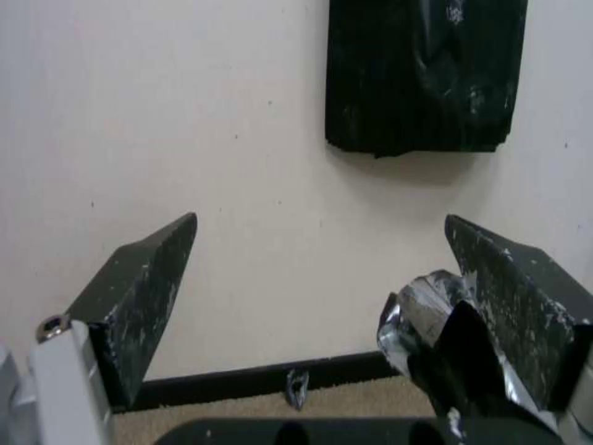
(1) Measure the straight-line distance from the spot at (301, 94) to the spot at (514, 262). (Unit: centimetres)
Solution: 45.8 cm
(2) For this image, determine the depth of the spot at (110, 186). (Unit: centimetres)
Solution: 52.0 cm
(3) Please report the distance between the lens and the spot at (301, 94). (Unit: centimetres)
Solution: 50.7 cm
(4) Give me the depth of the spot at (388, 109). (Unit: centimetres)
Solution: 48.3 cm
